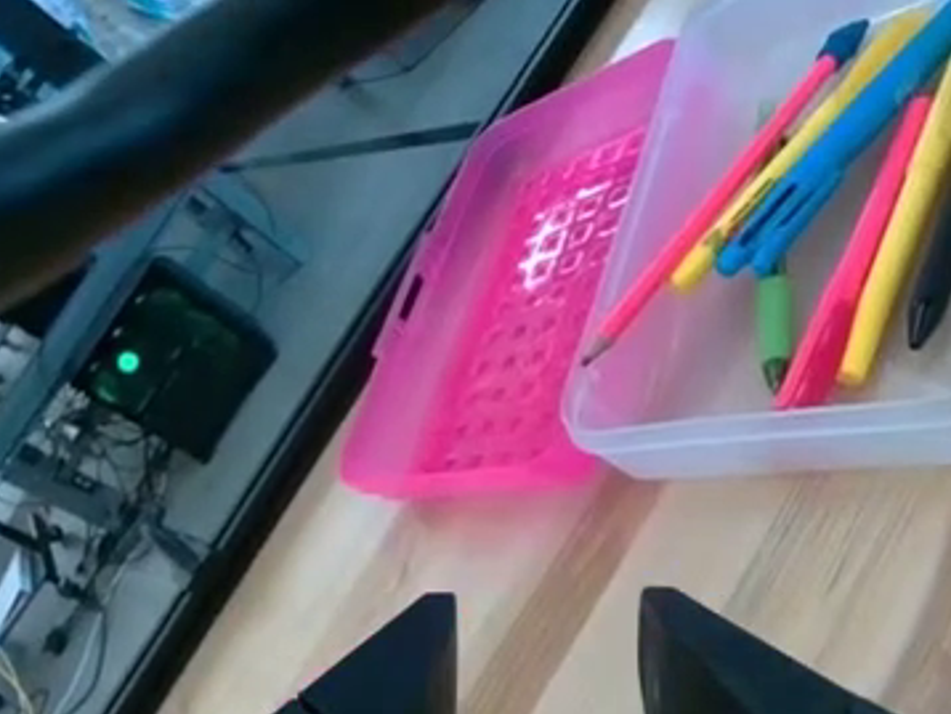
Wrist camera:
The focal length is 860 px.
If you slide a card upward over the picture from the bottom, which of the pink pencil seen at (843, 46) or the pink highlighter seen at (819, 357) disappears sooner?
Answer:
the pink highlighter
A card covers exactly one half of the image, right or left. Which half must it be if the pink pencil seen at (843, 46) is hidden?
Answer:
right
